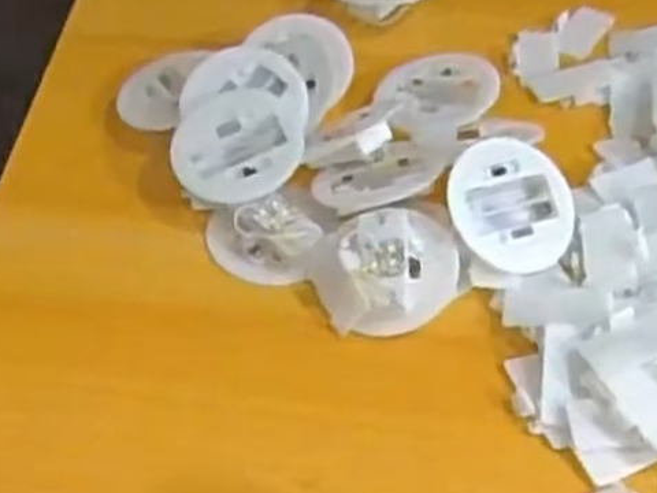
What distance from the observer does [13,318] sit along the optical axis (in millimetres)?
499

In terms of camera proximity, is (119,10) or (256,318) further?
(119,10)

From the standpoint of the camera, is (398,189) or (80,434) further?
(398,189)

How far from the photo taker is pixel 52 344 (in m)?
0.49

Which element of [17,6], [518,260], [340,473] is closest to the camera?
[340,473]

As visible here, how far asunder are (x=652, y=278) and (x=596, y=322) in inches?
1.80

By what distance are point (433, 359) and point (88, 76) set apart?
27.2 cm

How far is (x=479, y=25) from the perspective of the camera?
65.9cm

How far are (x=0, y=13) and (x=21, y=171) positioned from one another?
38.5cm

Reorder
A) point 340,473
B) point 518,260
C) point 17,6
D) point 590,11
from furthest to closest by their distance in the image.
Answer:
1. point 17,6
2. point 590,11
3. point 518,260
4. point 340,473

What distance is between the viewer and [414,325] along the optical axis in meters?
0.50

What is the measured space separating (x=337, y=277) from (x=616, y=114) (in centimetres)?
20.0

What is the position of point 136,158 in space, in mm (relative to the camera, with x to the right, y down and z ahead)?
(-105, -48, 576)

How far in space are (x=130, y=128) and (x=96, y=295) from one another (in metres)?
0.11

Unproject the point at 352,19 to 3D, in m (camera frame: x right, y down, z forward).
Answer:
(0.014, -0.138, 0.657)

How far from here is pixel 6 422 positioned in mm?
464

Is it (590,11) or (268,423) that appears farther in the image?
(590,11)

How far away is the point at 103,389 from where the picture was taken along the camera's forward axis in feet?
1.59

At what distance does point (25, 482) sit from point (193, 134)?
19.6 cm

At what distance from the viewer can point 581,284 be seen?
514 millimetres

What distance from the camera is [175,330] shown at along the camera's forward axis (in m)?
0.51

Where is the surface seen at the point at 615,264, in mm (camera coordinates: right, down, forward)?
(135, 9, 518)

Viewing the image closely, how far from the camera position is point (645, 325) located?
479 mm
